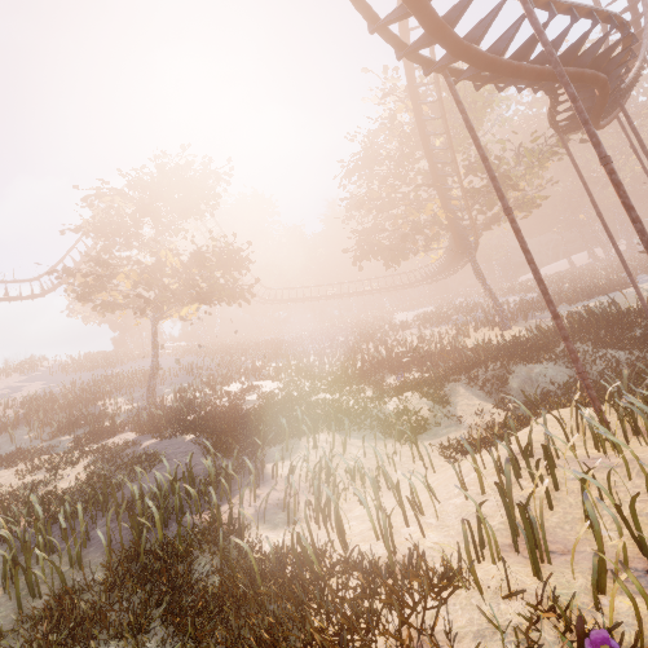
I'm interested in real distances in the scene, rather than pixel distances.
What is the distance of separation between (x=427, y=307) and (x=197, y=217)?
43.0 metres

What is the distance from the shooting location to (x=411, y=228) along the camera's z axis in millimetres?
28518

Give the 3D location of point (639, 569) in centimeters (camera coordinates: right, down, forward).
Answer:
(373, 289, 548)

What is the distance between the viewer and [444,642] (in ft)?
15.3

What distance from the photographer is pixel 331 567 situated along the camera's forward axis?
6.90 metres

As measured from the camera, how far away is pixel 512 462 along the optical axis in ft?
25.8

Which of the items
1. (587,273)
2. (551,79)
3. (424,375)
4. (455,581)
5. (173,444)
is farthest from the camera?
(587,273)

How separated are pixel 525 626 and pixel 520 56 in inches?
430

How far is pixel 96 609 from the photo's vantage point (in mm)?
6420

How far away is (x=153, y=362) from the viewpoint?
82.7 ft

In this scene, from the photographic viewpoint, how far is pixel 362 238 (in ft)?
107

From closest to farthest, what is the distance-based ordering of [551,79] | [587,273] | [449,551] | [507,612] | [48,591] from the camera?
[507,612], [449,551], [48,591], [551,79], [587,273]

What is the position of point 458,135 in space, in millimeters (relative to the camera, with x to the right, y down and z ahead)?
(9892, -14057, 30310)

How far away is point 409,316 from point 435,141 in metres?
25.2

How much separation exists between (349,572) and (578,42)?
1270cm

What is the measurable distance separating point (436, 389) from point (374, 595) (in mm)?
12967

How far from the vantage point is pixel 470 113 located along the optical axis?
91.3 feet

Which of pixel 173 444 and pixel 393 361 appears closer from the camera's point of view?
pixel 173 444

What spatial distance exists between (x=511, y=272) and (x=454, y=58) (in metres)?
73.1

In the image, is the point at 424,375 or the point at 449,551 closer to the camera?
the point at 449,551

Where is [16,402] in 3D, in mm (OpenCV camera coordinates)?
(-25268, 6405, 32898)

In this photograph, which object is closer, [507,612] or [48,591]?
[507,612]

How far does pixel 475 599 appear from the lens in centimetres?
515
